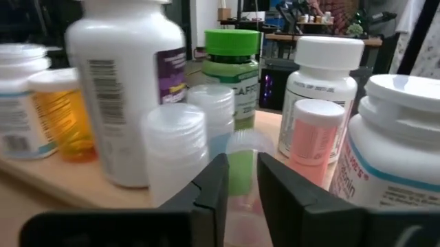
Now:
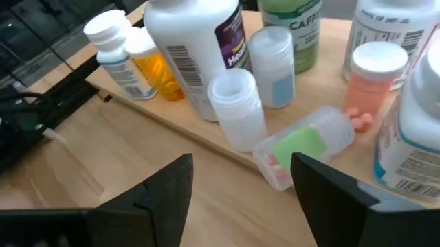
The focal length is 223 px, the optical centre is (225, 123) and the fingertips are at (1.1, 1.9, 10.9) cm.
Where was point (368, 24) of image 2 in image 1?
[300, 92]
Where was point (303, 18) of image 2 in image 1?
[242, 86]
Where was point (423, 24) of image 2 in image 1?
[345, 94]
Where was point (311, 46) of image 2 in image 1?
[248, 118]
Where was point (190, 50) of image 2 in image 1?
[119, 69]
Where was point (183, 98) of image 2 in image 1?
[93, 160]
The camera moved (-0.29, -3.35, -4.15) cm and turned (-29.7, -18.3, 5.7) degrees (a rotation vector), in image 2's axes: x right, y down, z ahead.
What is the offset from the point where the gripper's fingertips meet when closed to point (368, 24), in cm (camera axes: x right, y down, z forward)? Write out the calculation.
In image 1: (300, 92)
Lens distortion: small
With the camera's turn undone = (300, 92) rotated by (29.7, 18.3, -5.7) degrees = (421, -93)
Disparity in y = -93 - 24 = -117 px
Pixels from centre = -93 - 123 = -216 px
Depth = (focal length * move down - pixels from centre * move ahead) / disparity = (223 * (-3.35) - (-216) * (-4.15)) / (-117) = (-747.05 - 896.4) / (-117) = -1643.45 / (-117) = 14.0 cm
Right of the camera = (x - centre x) * depth / focal length = (368 - 225) * 14.0 / 223 = 9.0 cm
Down from the camera = (y - centre y) * depth / focal length = (24 - 123) * 14.0 / 223 = -6.2 cm
Offset = (right, down, depth) - fingertips = (9.0, -6.2, 14.0) - (1.1, 1.9, 10.9) = (7.9, -8.1, 3.1) cm
Between the fingers? no
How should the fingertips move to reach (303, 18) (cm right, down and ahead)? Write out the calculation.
In image 1: (242, 86)
Lens distortion: small
With the camera's turn undone = (242, 86) rotated by (29.7, 18.3, -5.7) degrees = (324, -78)
Disparity in y = -78 - 18 = -96 px
Pixels from centre = -78 - 123 = -201 px
Depth = (focal length * move down - pixels from centre * move ahead) / disparity = (223 * (-3.35) - (-201) * (-4.15)) / (-96) = (-747.05 - 834.15) / (-96) = -1581.2 / (-96) = 16.5 cm
Right of the camera = (x - centre x) * depth / focal length = (303 - 225) * 16.5 / 223 = 5.8 cm
Down from the camera = (y - centre y) * depth / focal length = (18 - 123) * 16.5 / 223 = -7.8 cm
Offset = (right, down, depth) - fingertips = (5.8, -7.8, 16.5) - (1.1, 1.9, 10.9) = (4.7, -9.7, 5.6) cm
Between the fingers? no
